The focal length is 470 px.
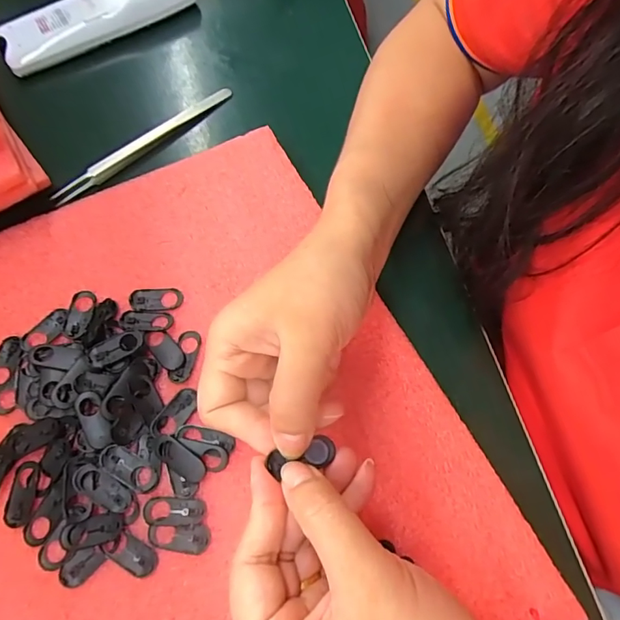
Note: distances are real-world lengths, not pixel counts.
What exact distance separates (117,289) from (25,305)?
0.06 m

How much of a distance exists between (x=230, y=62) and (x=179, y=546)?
0.35m

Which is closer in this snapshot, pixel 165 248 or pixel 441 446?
pixel 441 446

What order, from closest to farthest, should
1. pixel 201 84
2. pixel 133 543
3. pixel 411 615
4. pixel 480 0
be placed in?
pixel 411 615, pixel 133 543, pixel 480 0, pixel 201 84

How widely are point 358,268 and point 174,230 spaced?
0.493ft

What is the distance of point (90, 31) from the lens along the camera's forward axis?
0.38 m

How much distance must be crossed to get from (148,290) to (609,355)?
0.25 m

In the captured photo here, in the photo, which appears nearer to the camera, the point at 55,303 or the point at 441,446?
the point at 441,446

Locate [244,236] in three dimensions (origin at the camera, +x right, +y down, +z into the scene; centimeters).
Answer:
(-4.3, -4.8, 30.7)

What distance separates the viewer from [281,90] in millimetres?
375

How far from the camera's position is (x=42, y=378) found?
0.26 metres

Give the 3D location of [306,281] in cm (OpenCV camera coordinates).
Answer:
(-0.2, -1.3, 20.3)

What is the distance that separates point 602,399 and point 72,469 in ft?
0.85

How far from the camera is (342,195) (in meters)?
0.24

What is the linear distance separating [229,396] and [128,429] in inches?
3.01

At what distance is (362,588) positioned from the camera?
0.15 meters

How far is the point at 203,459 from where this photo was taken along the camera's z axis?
249 millimetres

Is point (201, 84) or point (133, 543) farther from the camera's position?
point (201, 84)

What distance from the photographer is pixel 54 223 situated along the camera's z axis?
311mm

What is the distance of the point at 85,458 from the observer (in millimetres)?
247

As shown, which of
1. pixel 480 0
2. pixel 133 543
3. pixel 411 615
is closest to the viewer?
pixel 411 615

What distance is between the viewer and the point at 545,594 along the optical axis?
0.23 metres

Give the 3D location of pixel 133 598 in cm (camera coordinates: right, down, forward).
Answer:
(-8.6, 14.0, 22.8)
